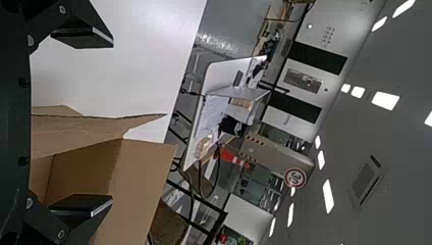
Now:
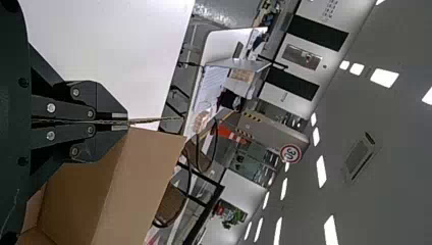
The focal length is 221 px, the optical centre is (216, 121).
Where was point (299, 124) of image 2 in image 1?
[303, 147]
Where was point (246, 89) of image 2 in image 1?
[246, 115]
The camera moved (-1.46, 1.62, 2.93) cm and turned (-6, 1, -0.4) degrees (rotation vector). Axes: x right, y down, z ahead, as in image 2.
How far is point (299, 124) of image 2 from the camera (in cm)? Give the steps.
Same point in image 1: (303, 147)
Lens distortion: small
Without the rotation = (303, 147) rotated by (6, -1, 0.4) degrees = (298, 124)
Shift in x = 298 - 299 = -1 px, too small to triangulate
Depth by eye: about 865.2 cm
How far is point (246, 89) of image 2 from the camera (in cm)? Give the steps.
Same point in image 1: (246, 115)
Lens distortion: small
Without the rotation = (246, 115) rotated by (6, -1, 0.4) degrees = (242, 92)
Shift in x = 242 - 246 = -4 px, too small to triangulate
Depth by eye: about 136.3 cm
